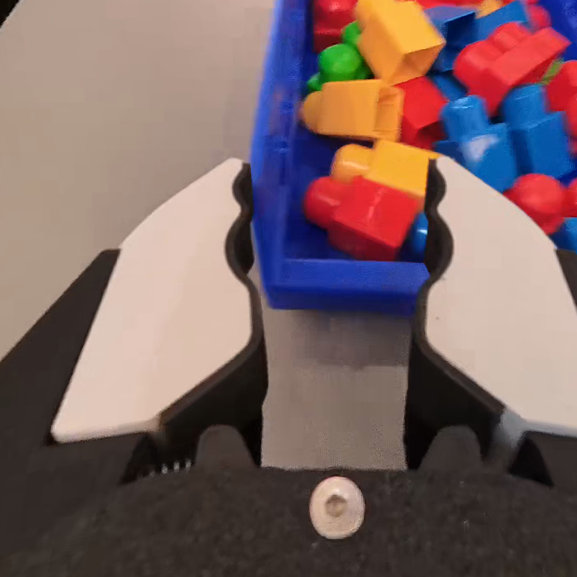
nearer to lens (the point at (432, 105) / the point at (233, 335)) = the point at (233, 335)
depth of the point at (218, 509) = 5.6 centimeters
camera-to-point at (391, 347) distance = 23.7 centimeters
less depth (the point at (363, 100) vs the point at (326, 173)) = the point at (363, 100)
